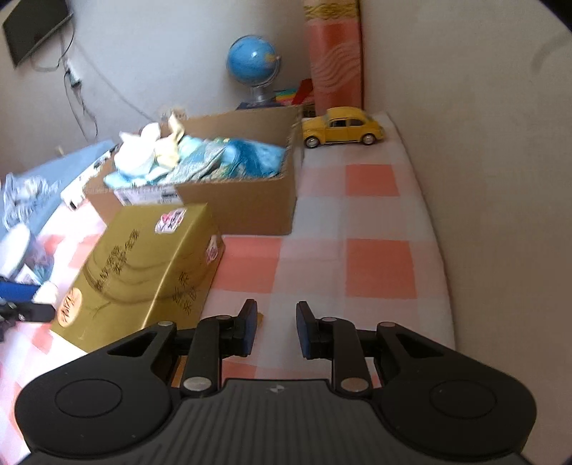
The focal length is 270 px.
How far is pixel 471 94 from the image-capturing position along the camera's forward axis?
0.408 ft

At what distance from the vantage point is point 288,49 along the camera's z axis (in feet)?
2.974

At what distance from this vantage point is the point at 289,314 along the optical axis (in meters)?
0.189

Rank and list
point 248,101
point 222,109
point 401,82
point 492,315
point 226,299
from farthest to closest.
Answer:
1. point 222,109
2. point 248,101
3. point 401,82
4. point 226,299
5. point 492,315

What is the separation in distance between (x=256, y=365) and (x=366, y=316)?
0.274 feet

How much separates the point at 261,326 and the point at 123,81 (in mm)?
1502

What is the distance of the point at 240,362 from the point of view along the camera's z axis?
6.72 inches

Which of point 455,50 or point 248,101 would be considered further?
point 248,101

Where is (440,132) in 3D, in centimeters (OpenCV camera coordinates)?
(14.7, -10.3, 19.2)

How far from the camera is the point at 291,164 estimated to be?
22.2 centimetres

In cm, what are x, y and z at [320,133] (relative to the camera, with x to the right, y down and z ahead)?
(5.4, -14.5, 32.1)

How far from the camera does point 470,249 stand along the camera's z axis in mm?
150

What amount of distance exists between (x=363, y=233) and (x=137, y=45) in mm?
1395

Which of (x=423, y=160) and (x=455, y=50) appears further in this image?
(x=423, y=160)

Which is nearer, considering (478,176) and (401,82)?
(478,176)

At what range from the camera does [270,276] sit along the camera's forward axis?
21.3cm

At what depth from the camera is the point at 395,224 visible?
22.6 cm

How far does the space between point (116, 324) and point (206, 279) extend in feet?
0.269

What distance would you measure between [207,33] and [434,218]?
1.203 metres

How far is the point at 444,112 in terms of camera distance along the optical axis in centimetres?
17.6

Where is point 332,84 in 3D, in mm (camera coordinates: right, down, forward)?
(154, -461, 649)

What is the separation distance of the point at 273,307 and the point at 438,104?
0.231 meters

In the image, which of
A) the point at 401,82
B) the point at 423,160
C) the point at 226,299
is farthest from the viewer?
the point at 401,82
